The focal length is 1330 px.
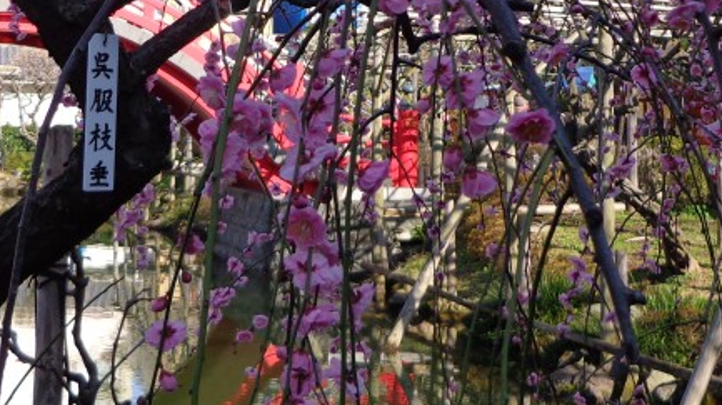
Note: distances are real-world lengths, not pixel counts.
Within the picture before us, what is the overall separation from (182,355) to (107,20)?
18.6 feet

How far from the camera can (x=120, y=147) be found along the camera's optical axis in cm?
211

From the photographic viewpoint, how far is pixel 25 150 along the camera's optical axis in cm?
1580

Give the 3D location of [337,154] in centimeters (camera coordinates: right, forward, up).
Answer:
(-2, 109, 4)

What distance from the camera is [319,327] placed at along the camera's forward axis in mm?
1304

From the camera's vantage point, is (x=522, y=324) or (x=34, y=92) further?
(x=34, y=92)

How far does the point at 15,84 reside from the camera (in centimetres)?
1429

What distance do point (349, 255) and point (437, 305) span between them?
36 cm

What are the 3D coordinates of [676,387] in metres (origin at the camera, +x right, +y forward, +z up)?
(1.32, 5.74, -0.77)

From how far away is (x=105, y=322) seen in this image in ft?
28.6

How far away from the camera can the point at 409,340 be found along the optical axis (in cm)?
772

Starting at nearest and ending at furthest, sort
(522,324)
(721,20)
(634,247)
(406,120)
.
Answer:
(522,324) < (721,20) < (406,120) < (634,247)

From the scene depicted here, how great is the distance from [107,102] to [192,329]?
628cm

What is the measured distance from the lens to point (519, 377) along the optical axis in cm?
85

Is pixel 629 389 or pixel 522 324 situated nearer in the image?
pixel 522 324

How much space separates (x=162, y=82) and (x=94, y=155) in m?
7.58

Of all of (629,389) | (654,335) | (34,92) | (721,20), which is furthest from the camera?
(34,92)

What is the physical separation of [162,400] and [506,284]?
6003 mm

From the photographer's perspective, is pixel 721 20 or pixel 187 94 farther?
pixel 187 94

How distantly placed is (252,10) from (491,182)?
0.37 m

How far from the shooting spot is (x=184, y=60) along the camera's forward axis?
29.1 feet

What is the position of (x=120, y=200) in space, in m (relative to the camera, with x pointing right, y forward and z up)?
(-0.39, 2.15, 0.00)

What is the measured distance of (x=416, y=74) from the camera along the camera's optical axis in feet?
21.6
